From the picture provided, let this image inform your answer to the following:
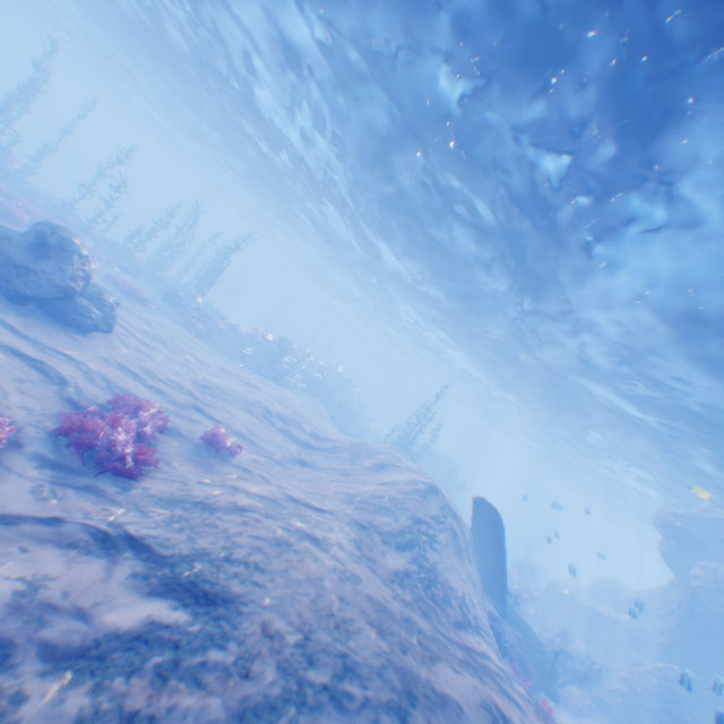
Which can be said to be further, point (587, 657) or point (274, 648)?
point (587, 657)

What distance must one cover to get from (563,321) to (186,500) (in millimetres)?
17111

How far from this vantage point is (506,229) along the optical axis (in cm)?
1432

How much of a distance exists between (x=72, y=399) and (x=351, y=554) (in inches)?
271

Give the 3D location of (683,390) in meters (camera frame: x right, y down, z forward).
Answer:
(13.53, 1.21, 15.22)

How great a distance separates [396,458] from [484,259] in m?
10.2

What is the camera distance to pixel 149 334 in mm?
16578

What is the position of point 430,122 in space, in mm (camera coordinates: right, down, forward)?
(2335, -8164, 12352)

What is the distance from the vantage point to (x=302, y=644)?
167 inches

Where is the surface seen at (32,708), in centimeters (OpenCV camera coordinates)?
(-261, 275, 287)

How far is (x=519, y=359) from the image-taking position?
983 inches

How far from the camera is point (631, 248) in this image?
1102 centimetres

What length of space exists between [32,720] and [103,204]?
9809 cm

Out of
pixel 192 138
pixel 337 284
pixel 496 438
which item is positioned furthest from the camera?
pixel 496 438

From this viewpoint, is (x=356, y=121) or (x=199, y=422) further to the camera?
(x=356, y=121)

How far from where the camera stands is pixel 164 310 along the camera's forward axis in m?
23.0

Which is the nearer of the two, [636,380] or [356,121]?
[356,121]

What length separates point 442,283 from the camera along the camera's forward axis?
23109mm

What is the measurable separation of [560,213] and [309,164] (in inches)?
616

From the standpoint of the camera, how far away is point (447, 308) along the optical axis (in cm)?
2633

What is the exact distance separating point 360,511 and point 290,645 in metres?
5.29

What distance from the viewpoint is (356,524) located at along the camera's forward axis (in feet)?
28.5

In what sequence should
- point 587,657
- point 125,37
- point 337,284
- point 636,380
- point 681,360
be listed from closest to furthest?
1. point 681,360
2. point 636,380
3. point 587,657
4. point 125,37
5. point 337,284
